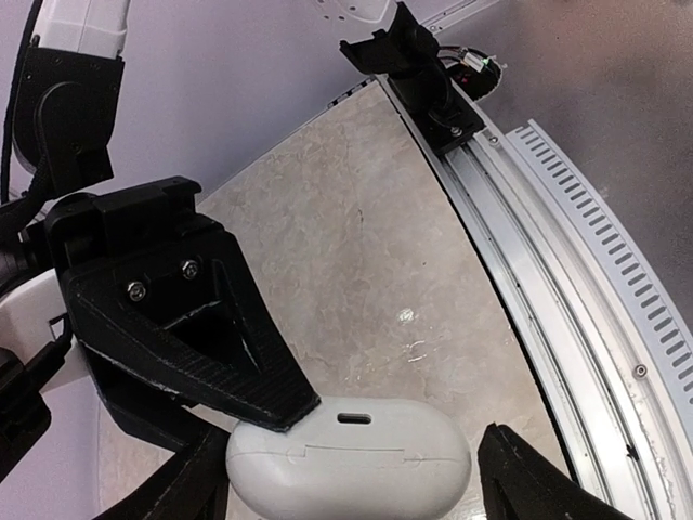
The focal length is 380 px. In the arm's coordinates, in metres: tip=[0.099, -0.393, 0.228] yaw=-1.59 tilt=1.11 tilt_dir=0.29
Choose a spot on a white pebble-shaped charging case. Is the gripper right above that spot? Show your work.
White pebble-shaped charging case: pixel (348, 460)
Going straight down, the gripper lands at: (352, 449)
Error right in the image ~ 0.006 m
Error up in the image ~ -0.003 m
Image right, in the arm's axes = (cos(yaw), sin(yaw)) = (cos(-1.59), sin(-1.59)) = (-0.019, -1.000)
Image up, in the arm's axes = (-sin(yaw), cos(yaw)) = (1.000, -0.019)
Move = error right * image right + error up * image up = 0.006 * (-0.019, -1.000) + (-0.003) * (1.000, -0.019) = (-0.003, -0.006) m
New position = tip + move = (0.099, -0.393) + (-0.003, -0.006) = (0.096, -0.399) m
Length of the move = sqrt((-0.003)**2 + (-0.006)**2) = 0.007 m
Lined up (within 0.02 m)? 0.007 < 0.02, so yes
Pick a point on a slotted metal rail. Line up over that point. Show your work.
Slotted metal rail: pixel (564, 282)
Going straight down, the gripper lands at: (352, 449)
Error right in the image ~ 0.081 m
Error up in the image ~ 0.128 m
Image right, in the arm's axes = (cos(yaw), sin(yaw)) = (cos(-1.59), sin(-1.59)) = (-0.019, -1.000)
Image up, in the arm's axes = (-sin(yaw), cos(yaw)) = (1.000, -0.019)
Move = error right * image right + error up * image up = 0.081 * (-0.019, -1.000) + 0.128 * (1.000, -0.019) = (0.126, -0.083) m
New position = tip + move = (0.099, -0.393) + (0.126, -0.083) = (0.225, -0.476) m
Length of the move = sqrt(0.126**2 + (-0.083)**2) = 0.151 m
Already lined up (within 0.02 m)? 0.151 >= 0.02, so no
